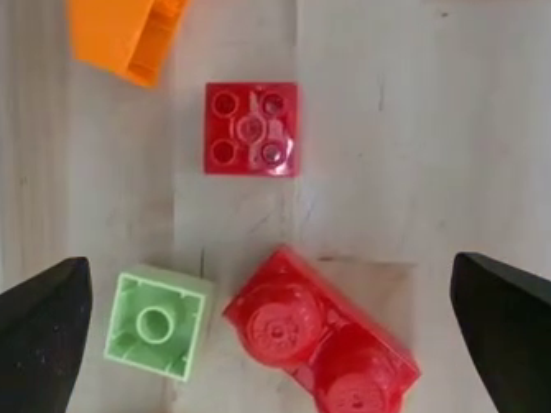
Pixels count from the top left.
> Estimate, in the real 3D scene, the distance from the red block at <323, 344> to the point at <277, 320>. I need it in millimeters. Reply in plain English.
Estimated: 21 mm.
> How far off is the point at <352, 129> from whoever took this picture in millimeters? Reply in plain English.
Approximately 195 mm.
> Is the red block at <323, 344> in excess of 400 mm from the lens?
no
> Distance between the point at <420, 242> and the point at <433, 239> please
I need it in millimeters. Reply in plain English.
Somewhere around 5 mm.
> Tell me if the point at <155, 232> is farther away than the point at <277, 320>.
yes
